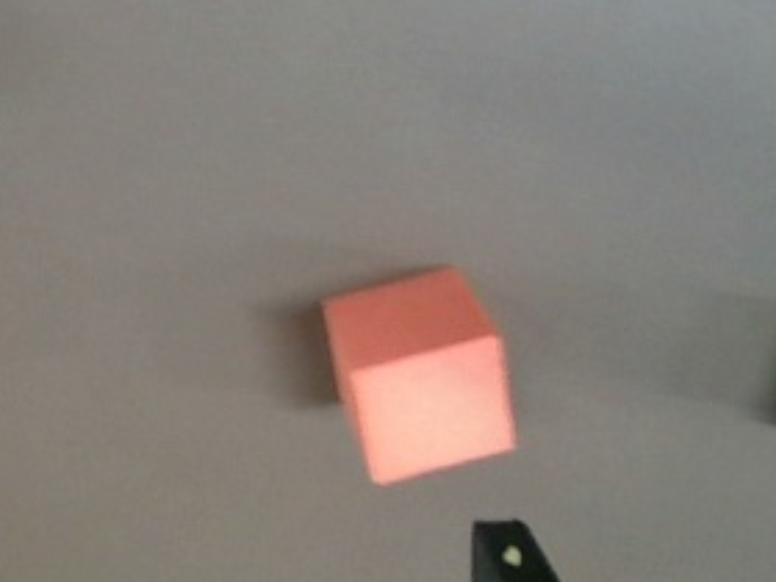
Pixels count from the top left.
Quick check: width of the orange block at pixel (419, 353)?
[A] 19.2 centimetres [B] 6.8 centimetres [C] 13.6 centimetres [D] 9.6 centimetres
[B]

